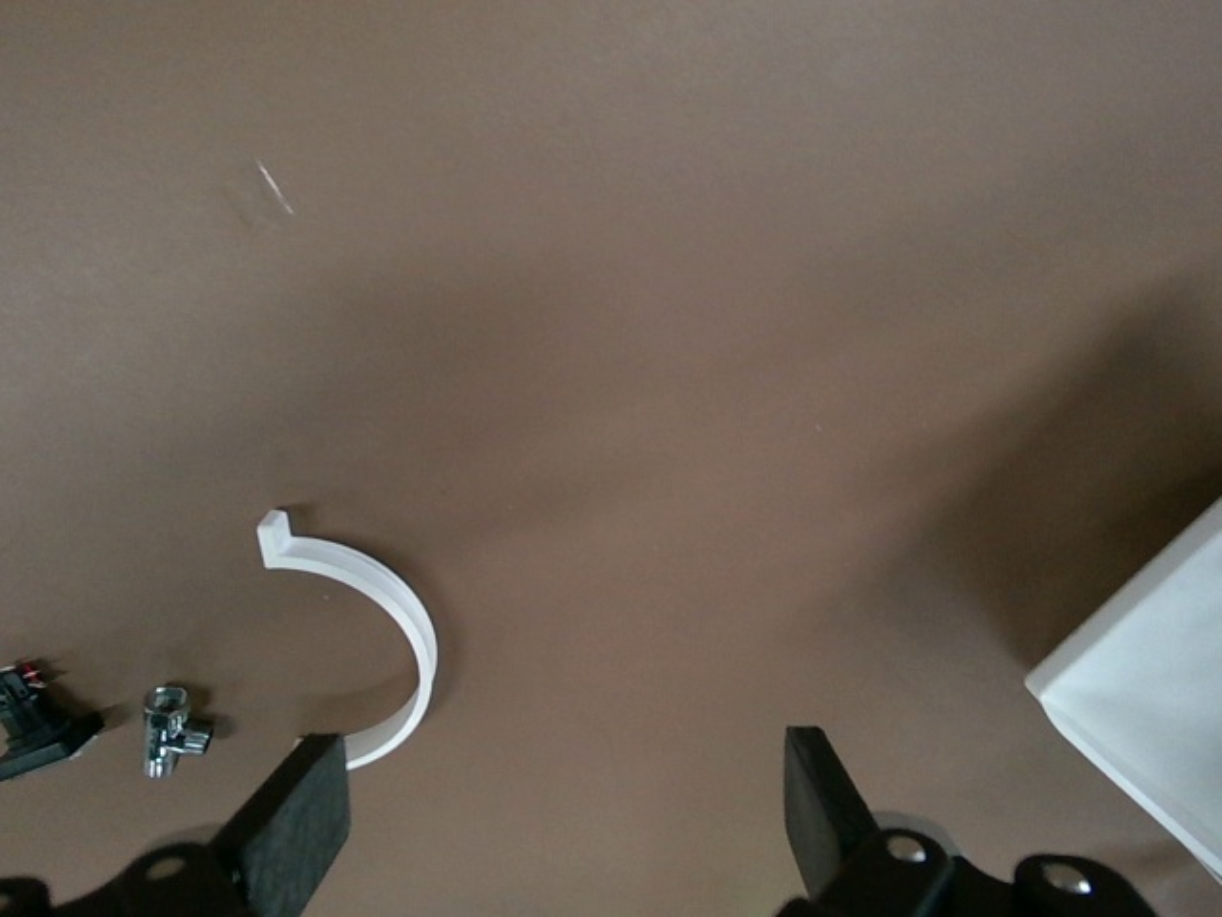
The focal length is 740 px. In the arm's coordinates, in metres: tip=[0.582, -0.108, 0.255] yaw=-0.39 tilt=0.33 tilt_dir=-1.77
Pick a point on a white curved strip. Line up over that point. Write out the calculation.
White curved strip: pixel (422, 644)
Going straight down, the gripper lands at: (565, 391)
Offset right in the image ≈ -0.091 m
Offset up in the image ≈ -0.147 m
Image right, in the arm's axes = (cos(yaw), sin(yaw)) = (cos(-0.39), sin(-0.39)) = (0.925, -0.380)
Image up, in the arm's axes = (-sin(yaw), cos(yaw)) = (0.380, 0.925)
Move = offset right × image right + offset up × image up = -0.091 × (0.925, -0.380) + (-0.147) × (0.380, 0.925) = (-0.140, -0.101) m
Goal = tip + move = (0.582, -0.108) + (-0.140, -0.101) = (0.442, -0.209) m
Distance to move = √((-0.140)² + (-0.101)²) = 0.173 m
Already lined up (within 0.02 m)? 0.173 ≥ 0.02, so no
